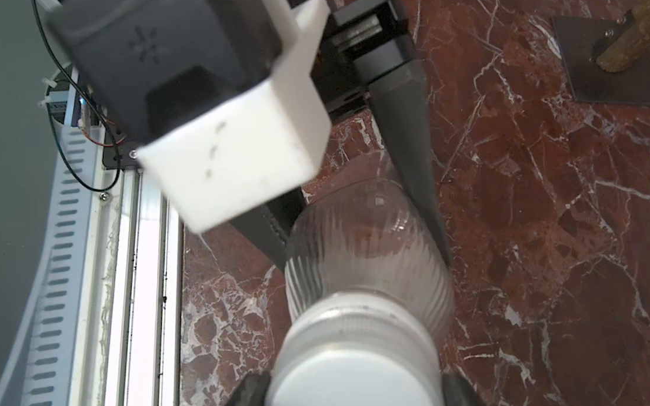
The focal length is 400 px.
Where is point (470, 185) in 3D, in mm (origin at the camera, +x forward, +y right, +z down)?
(464, 175, -20)

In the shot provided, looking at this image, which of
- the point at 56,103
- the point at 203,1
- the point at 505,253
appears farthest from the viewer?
the point at 56,103

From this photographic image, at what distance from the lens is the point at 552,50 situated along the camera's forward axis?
53.4 centimetres

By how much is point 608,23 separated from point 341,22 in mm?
625

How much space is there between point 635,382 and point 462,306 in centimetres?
18.8

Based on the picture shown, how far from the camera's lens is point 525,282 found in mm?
431

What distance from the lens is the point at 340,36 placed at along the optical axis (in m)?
0.139

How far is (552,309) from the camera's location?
0.424 meters

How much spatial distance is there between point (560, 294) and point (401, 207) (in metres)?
0.372

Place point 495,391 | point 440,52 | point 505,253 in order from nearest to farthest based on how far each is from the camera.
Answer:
point 495,391 → point 505,253 → point 440,52

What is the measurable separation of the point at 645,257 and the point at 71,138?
2.190 feet

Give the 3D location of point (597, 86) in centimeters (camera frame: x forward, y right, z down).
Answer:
(51.4, 37.9, -15.1)

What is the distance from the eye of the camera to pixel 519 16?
55.2 cm

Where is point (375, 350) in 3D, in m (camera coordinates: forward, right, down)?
(0.084, 0.011, 0.028)

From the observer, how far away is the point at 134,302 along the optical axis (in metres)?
0.412

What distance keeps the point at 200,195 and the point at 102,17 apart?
0.033m

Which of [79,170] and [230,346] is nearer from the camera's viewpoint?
[230,346]

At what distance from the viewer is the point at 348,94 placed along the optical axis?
0.141 meters

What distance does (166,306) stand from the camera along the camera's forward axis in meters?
0.413

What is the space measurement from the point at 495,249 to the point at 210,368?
12.45 inches

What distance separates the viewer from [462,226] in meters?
0.448

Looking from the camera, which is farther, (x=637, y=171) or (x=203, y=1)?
(x=637, y=171)

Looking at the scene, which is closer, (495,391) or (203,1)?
(203,1)
